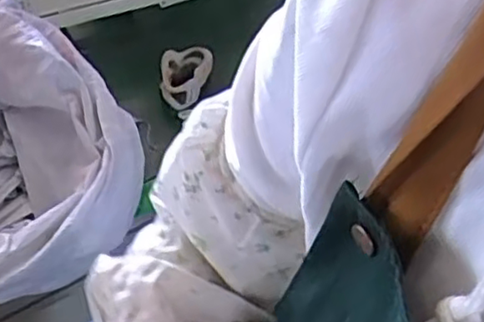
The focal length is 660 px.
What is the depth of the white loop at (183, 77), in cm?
90.1
